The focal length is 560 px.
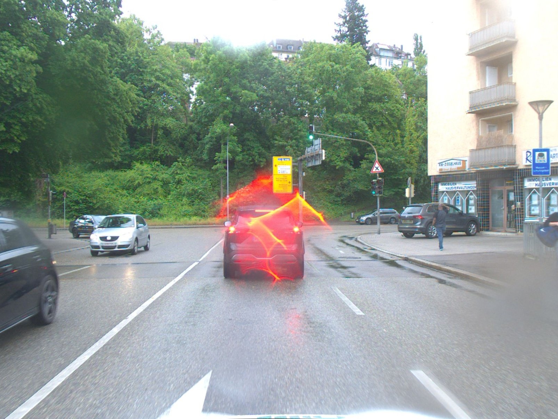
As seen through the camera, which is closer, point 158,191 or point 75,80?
point 75,80

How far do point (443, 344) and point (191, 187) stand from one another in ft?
180

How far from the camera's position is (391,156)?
201 ft

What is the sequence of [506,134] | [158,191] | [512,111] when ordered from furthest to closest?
[158,191], [506,134], [512,111]

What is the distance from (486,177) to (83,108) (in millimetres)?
19979

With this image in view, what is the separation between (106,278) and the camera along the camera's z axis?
510 inches

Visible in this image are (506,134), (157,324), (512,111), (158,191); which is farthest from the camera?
(158,191)

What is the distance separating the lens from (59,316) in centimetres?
788

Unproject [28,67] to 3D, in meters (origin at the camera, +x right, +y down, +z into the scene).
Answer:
(-9.26, -5.00, 20.69)

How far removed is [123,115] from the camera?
26872 millimetres

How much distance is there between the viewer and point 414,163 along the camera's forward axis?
62847 millimetres

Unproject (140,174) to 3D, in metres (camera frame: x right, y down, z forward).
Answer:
(-15.39, -3.71, 62.06)

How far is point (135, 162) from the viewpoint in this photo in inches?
2403

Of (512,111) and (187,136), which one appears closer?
(512,111)

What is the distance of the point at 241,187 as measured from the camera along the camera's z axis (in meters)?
62.1

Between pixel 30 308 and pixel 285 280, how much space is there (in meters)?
6.02

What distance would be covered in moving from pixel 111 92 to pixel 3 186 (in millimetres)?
7218

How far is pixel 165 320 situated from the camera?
7.87m

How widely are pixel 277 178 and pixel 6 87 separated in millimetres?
36278

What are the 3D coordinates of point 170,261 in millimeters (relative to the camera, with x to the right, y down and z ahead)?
(-3368, 1515, 17361)

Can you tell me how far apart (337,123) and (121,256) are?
162ft

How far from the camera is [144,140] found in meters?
68.9

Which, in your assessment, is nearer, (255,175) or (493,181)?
(493,181)
